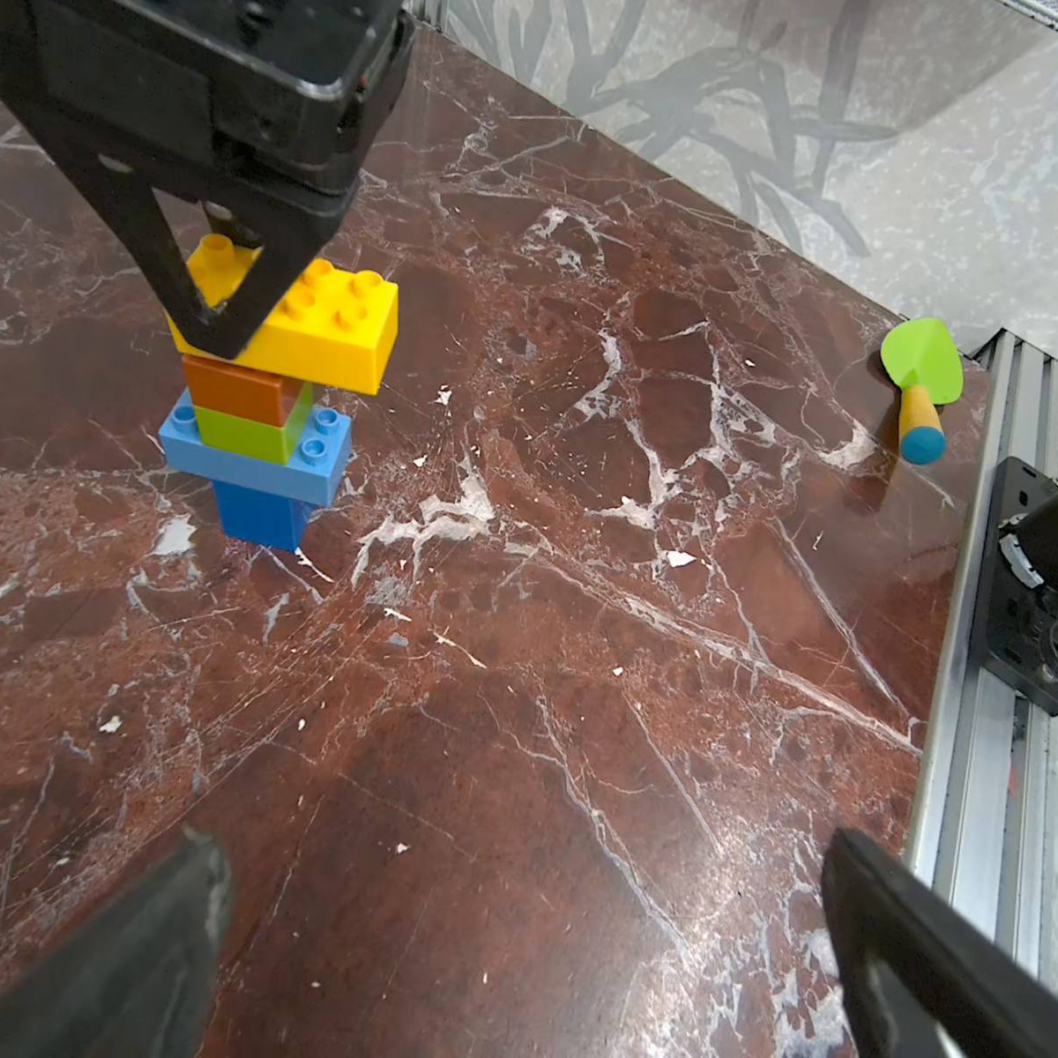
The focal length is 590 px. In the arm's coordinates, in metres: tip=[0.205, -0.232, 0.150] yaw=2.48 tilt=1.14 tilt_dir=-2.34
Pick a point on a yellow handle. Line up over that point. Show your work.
Yellow handle: pixel (918, 416)
Spot straight below the gripper: (428, 945)
Offset right in the picture ~ 0.305 m
Offset up in the picture ~ 0.287 m
Picture right, in the arm's axes = (cos(yaw), sin(yaw)) = (cos(2.48), sin(2.48)) = (-0.789, 0.614)
Picture up, in the arm's axes = (-sin(yaw), cos(yaw)) = (-0.614, -0.789)
Move = offset right * picture right + offset up * picture up = 0.305 * (-0.789, 0.614) + 0.287 * (-0.614, -0.789) = (-0.417, -0.039) m
Target = tip + move = (0.205, -0.232) + (-0.417, -0.039) = (-0.212, -0.271) m
Distance to move = sqrt((-0.417)**2 + (-0.039)**2) = 0.419 m
Lined up before the move (within 0.02 m)? 0.419 >= 0.02, so no
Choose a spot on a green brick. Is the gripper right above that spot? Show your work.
Green brick: pixel (254, 438)
Spot straight below the gripper: (428, 945)
Offset right in the picture ~ -0.085 m
Offset up in the picture ~ 0.138 m
Picture right, in the arm's axes = (cos(yaw), sin(yaw)) = (cos(2.48), sin(2.48)) = (-0.789, 0.614)
Picture up, in the arm's axes = (-sin(yaw), cos(yaw)) = (-0.614, -0.789)
Move = offset right * picture right + offset up * picture up = -0.085 * (-0.789, 0.614) + 0.138 * (-0.614, -0.789) = (-0.018, -0.161) m
Target = tip + move = (0.205, -0.232) + (-0.018, -0.161) = (0.187, -0.393) m
Distance to move = sqrt((-0.018)**2 + (-0.161)**2) = 0.162 m
Lined up (within 0.02 m)? 0.162 >= 0.02, so no
